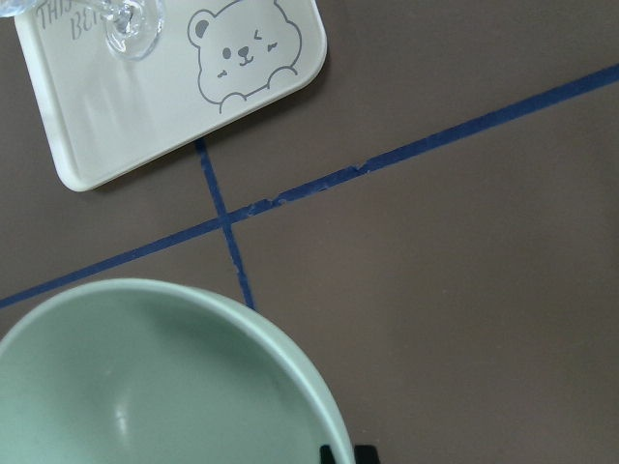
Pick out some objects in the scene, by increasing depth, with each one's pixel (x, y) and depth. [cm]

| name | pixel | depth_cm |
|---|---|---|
| white tray | [213, 64] | 38.7 |
| clear glass goblet | [133, 27] | 41.1 |

